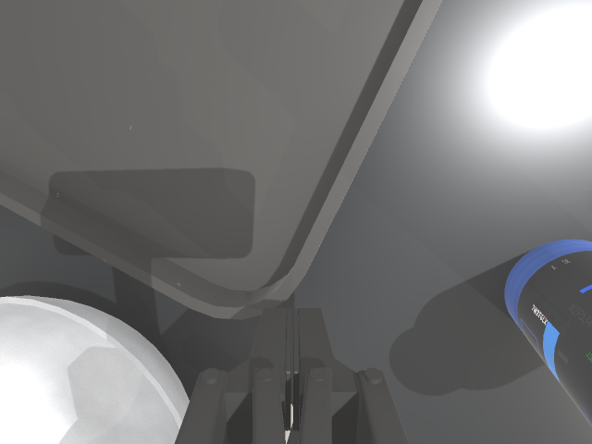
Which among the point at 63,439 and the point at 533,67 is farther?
the point at 63,439

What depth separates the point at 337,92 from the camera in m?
0.145

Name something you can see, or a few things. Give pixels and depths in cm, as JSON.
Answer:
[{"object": "bowl", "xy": [81, 377], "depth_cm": 21.1}]

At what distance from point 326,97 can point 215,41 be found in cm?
5.3

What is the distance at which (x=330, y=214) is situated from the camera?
0.454 feet

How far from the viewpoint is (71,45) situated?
0.165m

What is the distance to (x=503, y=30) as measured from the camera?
5.13 inches

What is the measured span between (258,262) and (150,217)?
2.31 inches

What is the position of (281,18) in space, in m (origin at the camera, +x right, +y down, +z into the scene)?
(-0.006, -0.081, 0.143)

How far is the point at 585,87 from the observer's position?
0.423ft

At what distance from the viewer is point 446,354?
163 mm

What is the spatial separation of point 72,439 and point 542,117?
0.982 ft

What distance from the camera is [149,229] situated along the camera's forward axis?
0.179 m

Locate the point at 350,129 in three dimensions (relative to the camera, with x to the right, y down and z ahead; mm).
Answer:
(22, -38, 147)

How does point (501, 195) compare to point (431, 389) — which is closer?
point (501, 195)

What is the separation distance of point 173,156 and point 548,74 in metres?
0.155

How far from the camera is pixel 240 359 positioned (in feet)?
0.617

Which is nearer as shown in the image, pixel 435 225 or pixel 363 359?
pixel 435 225
